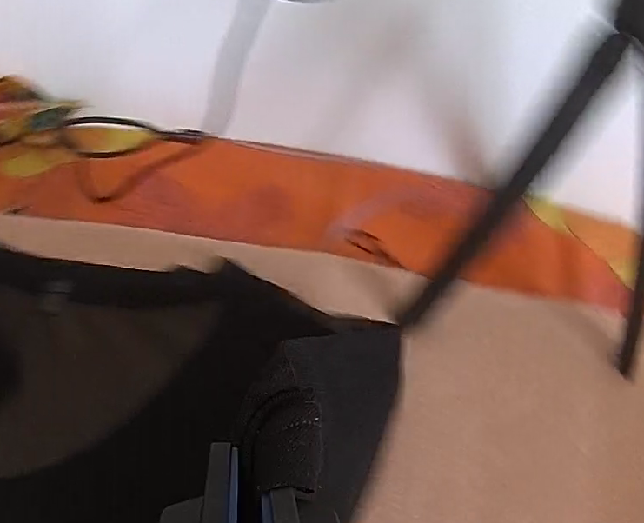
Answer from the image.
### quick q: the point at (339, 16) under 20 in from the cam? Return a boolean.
True

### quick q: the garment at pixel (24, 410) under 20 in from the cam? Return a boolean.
True

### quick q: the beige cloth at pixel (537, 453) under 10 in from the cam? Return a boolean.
True

